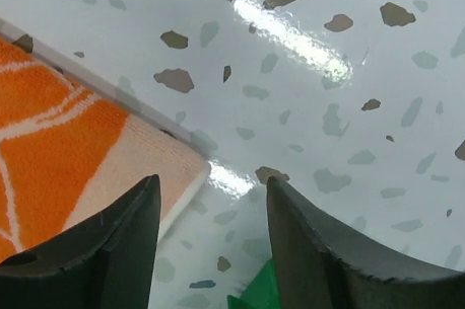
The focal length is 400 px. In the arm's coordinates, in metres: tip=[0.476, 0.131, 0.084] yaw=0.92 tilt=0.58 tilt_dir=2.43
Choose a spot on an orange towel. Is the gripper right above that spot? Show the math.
Orange towel: pixel (3, 153)
Where the gripper would land: (208, 130)
Error right in the image ≈ -0.109 m
Error up in the image ≈ -0.009 m
Image right, in the arm's axes = (cos(yaw), sin(yaw)) = (cos(0.92), sin(0.92)) = (0.606, 0.796)
Image up, in the arm's axes = (-sin(yaw), cos(yaw)) = (-0.796, 0.606)
Move = error right · image right + error up · image up = -0.109 · (0.606, 0.796) + (-0.009) · (-0.796, 0.606) = (-0.059, -0.092) m
New position = tip + move = (0.476, 0.131) + (-0.059, -0.092) = (0.417, 0.039) m
Length of the move = √((-0.059)² + (-0.092)²) = 0.109 m
Lined up (within 0.02 m)? 0.109 ≥ 0.02, so no
